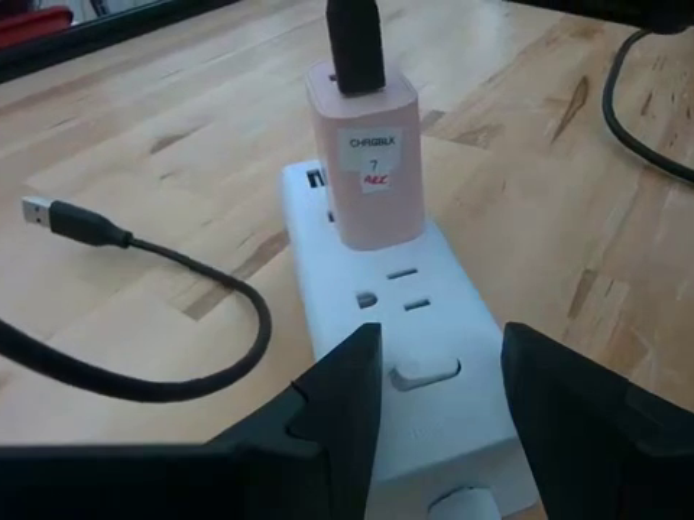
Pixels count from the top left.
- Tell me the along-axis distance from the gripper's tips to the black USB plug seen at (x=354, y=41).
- 3.0 centimeters
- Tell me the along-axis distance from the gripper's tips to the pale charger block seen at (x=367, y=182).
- 3.0 centimeters
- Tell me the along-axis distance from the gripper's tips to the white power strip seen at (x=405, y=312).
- 1.4 centimeters
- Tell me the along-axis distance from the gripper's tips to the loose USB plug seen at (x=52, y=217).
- 9.6 centimeters
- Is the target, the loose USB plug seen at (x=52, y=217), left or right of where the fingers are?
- left
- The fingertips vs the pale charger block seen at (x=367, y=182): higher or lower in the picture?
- lower
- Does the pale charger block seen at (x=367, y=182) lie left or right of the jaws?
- left
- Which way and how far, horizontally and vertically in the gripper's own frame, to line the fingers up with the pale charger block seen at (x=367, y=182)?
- 1.9 centimeters left; 3.3 centimeters up
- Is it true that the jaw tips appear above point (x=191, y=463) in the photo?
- yes
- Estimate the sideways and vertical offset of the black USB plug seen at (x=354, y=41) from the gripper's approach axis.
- 2.2 centimeters left; 6.8 centimeters up
